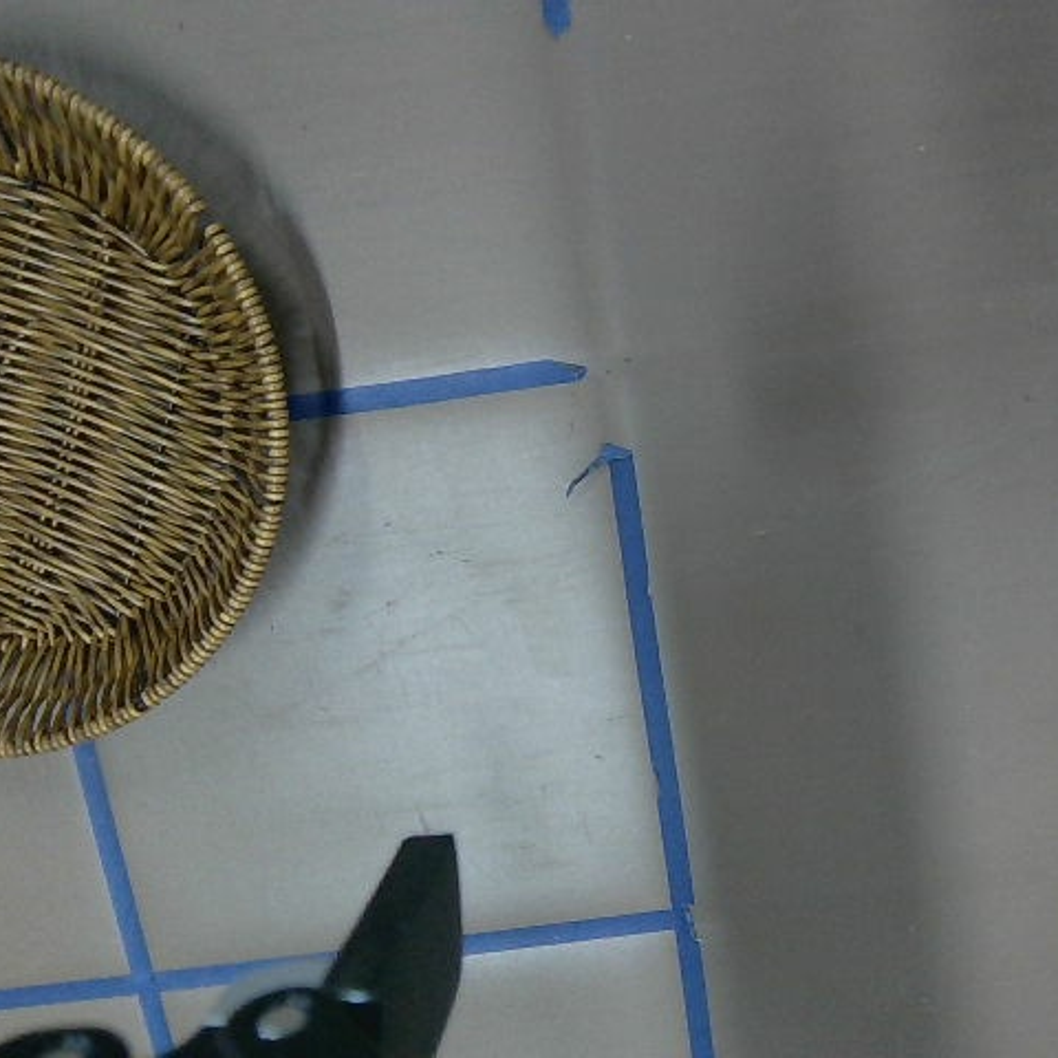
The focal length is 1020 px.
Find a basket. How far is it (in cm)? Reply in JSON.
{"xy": [87, 441], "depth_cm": 38.6}
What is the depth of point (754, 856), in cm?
42.8
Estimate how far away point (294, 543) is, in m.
0.400
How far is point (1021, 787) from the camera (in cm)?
42.5
